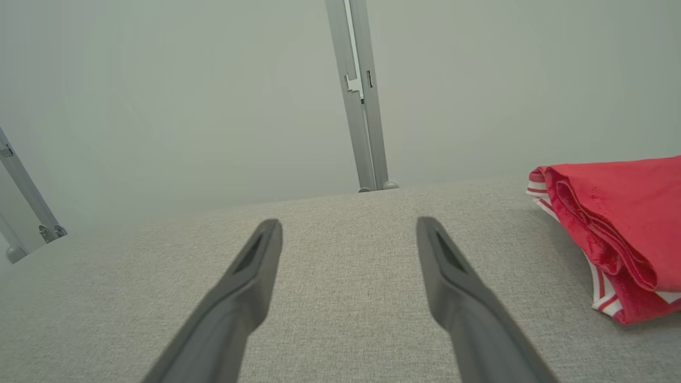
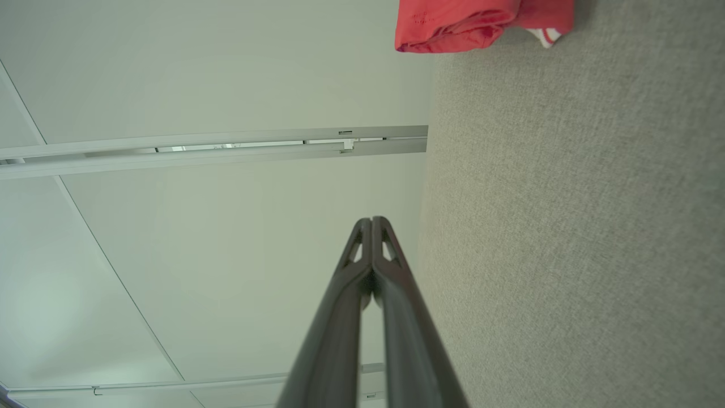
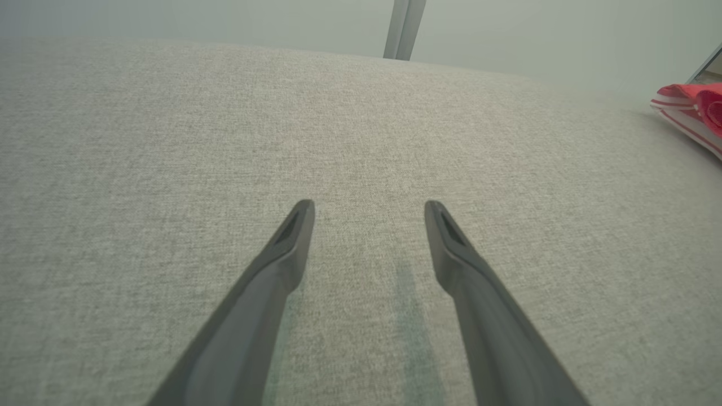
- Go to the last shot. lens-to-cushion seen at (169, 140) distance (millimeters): 151
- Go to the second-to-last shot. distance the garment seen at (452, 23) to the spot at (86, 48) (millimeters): 717
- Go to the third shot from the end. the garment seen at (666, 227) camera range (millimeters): 231
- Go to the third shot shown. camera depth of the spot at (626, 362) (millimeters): 114
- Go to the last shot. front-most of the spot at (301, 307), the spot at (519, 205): spot at (301, 307)
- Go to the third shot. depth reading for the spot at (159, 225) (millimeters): 116
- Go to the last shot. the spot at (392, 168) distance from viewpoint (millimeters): 167
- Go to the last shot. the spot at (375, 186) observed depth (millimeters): 154
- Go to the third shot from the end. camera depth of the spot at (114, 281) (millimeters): 388
